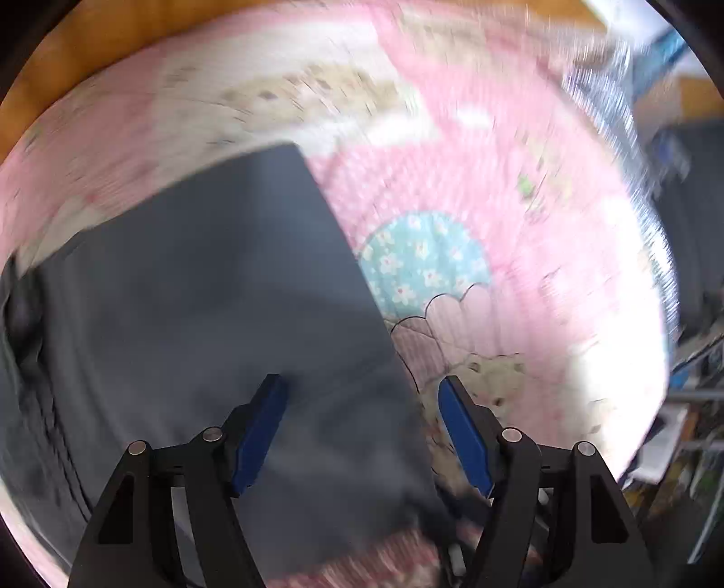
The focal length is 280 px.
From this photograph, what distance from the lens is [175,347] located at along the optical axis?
11.2cm

